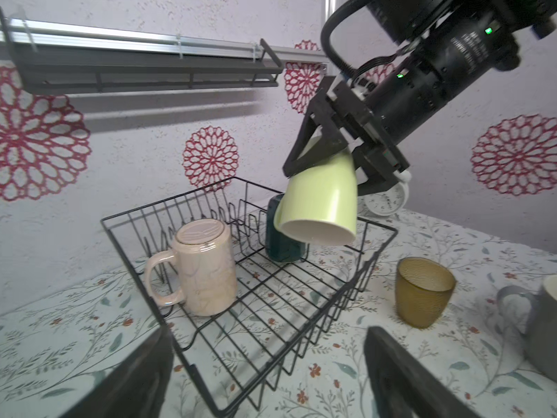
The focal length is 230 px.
Operator: Could you tell me how far apart the tumbler located at (422,293) and the pink mug located at (206,279) really are?
Robot: About 29.7 cm apart.
Operator: Camera distance of the spot at pixel (395,310)?
Robot: About 39.1 cm.
Operator: Could you tell me how far apart the green mug located at (318,206) and the rack located at (283,289) really are?
Robot: I'd say 25.7 cm.
Operator: Looking at this photo, what's the depth of the rack located at (283,289)?
Robot: 43.8 cm from the camera.
Operator: Please tell me whether the tumbler located at (422,293) or the green mug located at (318,206) is farther from the camera.
Robot: The tumbler, I'd say.
